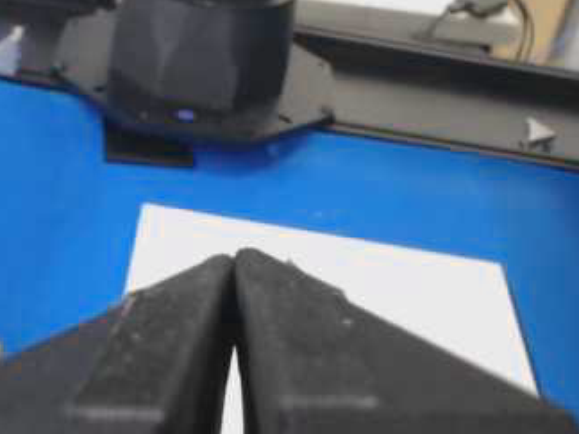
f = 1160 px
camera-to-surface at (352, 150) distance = 80.1 cm
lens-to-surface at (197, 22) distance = 72.7 cm
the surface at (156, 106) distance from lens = 75.9 cm
